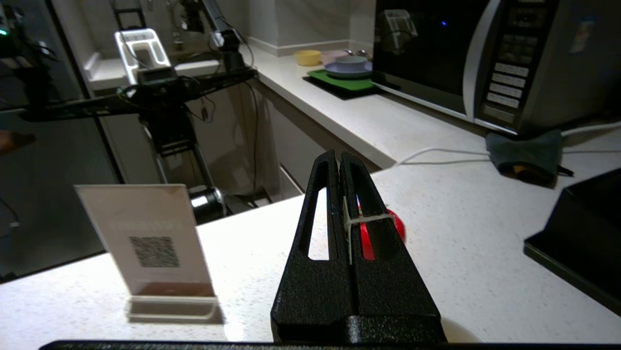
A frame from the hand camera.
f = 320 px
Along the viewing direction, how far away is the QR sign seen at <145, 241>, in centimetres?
31.6 centimeters

